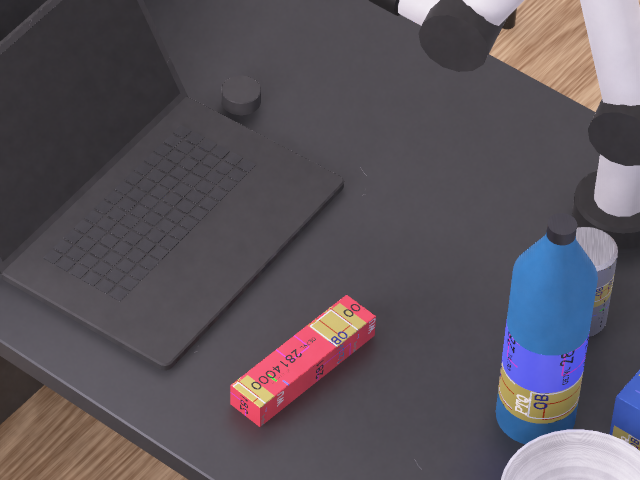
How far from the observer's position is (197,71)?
324.4 centimetres

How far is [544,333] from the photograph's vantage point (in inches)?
107.49

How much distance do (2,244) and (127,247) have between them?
0.143m

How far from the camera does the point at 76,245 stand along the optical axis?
9.946 feet

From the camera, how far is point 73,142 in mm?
3066

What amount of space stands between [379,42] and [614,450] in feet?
2.324

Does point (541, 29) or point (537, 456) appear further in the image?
point (541, 29)

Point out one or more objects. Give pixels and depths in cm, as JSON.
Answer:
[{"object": "bottle", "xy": [546, 334], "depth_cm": 273.1}]

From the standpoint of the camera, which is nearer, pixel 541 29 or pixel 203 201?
pixel 203 201

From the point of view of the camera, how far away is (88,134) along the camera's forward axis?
10.113 ft

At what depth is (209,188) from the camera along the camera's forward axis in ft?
10.156

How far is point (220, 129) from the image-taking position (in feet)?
10.373

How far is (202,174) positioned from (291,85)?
19.5 cm

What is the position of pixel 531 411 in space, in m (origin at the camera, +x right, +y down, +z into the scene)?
(0.226, 0.184, 2.828)

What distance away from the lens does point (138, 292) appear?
2.987 m

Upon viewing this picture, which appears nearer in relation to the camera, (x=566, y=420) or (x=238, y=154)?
(x=566, y=420)

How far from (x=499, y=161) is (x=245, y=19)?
389 millimetres

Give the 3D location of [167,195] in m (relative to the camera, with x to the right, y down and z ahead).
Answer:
(-0.178, -0.052, 3.088)
